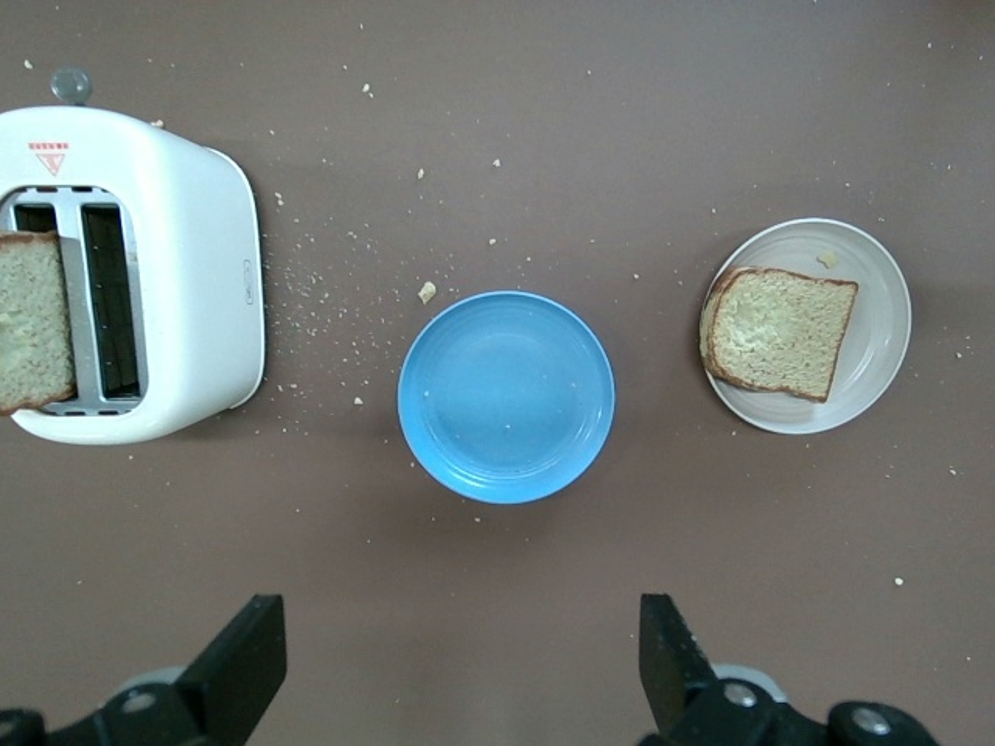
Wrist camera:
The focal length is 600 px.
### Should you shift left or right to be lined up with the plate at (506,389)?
Right.

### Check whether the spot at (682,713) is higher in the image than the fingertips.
No.

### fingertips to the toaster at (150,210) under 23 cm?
No.

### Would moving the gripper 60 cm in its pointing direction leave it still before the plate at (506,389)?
No.

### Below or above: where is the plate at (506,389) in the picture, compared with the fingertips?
Above.

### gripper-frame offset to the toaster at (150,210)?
21.6 cm to the left / 15.1 cm up / 23.2 cm forward.

